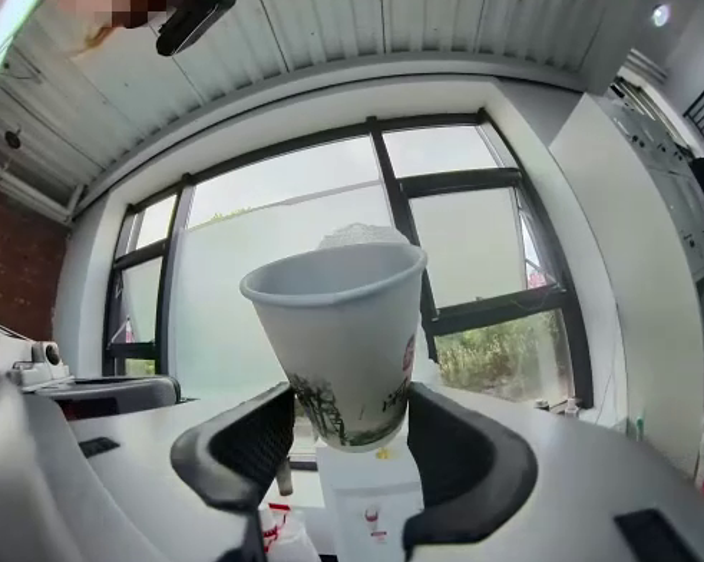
The range from the camera to the cup @ x=339, y=331 is 0.06 m.
By my estimate, the spot at pixel x=491, y=139 is 1.33 m from the camera.
The range from the camera to the spot at pixel x=555, y=224 is 0.97 m.
In camera coordinates, the spot at pixel x=182, y=364 has a depth of 1.25 m.
The depth at the spot at pixel x=293, y=210 is 1.40 m.
The spot at pixel x=435, y=205 is at a depth of 1.29 m.
The distance separating the cup @ x=339, y=331 and the spot at pixel x=491, y=139 is roughly 2.00 m.
The photo places the spot at pixel x=237, y=280 at a depth of 1.33 m.
